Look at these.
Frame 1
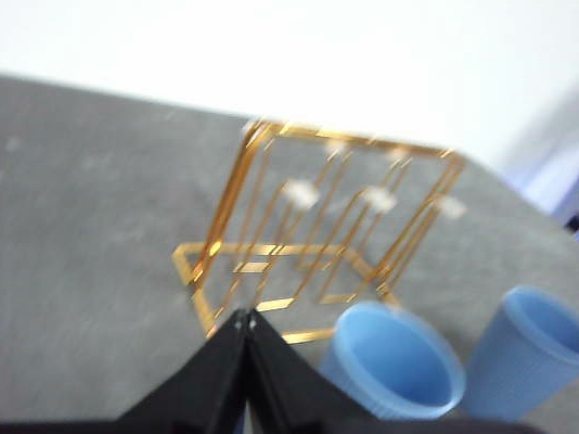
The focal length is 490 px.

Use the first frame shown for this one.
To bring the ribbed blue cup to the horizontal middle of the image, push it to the left.
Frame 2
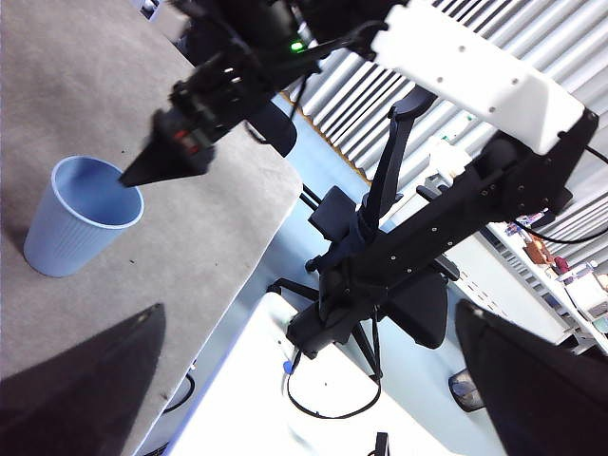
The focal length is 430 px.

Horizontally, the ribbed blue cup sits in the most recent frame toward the left.
